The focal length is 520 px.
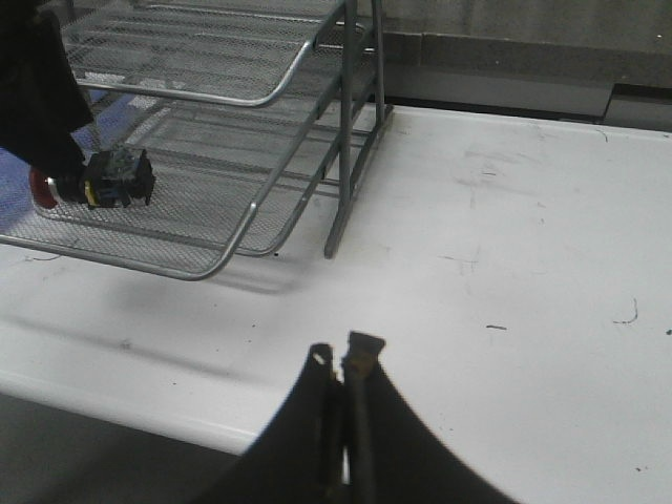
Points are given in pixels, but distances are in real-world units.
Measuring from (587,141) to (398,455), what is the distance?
0.619 metres

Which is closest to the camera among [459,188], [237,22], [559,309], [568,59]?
[559,309]

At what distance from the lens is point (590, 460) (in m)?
0.327

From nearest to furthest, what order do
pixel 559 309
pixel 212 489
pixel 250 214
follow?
pixel 212 489 < pixel 250 214 < pixel 559 309

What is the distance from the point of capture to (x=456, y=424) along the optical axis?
1.137ft

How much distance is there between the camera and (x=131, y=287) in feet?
1.460

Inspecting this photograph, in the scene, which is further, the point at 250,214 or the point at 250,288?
the point at 250,288

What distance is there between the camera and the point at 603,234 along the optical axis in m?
0.485

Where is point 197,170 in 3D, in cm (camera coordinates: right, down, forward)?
(-14.5, -7.4, 55.6)

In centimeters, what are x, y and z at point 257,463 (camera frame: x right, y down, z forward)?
(-1.0, 3.0, 7.0)

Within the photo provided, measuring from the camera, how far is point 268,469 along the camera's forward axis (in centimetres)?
6.8

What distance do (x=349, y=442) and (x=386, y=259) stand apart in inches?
14.91

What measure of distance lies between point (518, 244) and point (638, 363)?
0.462 feet

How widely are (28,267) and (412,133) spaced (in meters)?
0.428

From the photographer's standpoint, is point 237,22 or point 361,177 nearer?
point 237,22

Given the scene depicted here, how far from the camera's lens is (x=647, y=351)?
38.8 cm

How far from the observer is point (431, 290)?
438 millimetres

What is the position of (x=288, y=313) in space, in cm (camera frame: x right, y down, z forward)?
(-3.6, 6.0, 42.1)

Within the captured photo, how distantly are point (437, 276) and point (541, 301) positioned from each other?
85mm

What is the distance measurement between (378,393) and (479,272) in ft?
1.255

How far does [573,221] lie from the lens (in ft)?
1.640

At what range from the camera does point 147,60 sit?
0.419 meters

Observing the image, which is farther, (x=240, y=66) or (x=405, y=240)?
(x=405, y=240)
